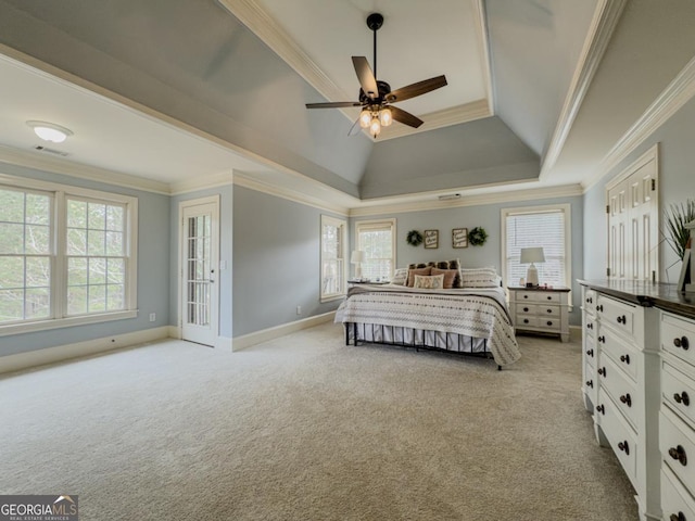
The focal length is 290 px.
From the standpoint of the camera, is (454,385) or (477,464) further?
(454,385)

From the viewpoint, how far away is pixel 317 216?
5773 millimetres

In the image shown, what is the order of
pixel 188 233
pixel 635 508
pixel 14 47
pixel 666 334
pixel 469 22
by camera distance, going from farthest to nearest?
pixel 188 233
pixel 469 22
pixel 14 47
pixel 635 508
pixel 666 334

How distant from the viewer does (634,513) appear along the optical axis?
4.55ft

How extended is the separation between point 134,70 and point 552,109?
389cm

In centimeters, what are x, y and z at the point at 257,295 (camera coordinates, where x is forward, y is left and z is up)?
(440, 134, -53)

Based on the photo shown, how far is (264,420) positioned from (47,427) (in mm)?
1563

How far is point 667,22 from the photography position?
4.84 feet

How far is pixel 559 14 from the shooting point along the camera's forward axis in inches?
75.2

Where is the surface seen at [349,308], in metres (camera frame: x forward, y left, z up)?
(4.13, -0.02, -0.68)

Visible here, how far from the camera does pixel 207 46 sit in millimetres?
2588

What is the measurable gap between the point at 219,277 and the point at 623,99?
457cm

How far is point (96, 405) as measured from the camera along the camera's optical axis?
8.13 ft

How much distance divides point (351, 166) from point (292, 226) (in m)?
1.58

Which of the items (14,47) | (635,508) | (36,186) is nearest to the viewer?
(635,508)

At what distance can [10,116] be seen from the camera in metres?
2.56

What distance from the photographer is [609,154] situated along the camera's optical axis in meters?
3.36

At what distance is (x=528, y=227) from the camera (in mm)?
5238

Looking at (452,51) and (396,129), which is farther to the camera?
(396,129)

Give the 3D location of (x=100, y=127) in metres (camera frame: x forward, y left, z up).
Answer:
(2.76, 2.32, 1.25)

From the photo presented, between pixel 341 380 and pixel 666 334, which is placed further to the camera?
pixel 341 380

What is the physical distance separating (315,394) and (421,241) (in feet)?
13.9

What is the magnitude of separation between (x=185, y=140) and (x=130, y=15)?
105cm
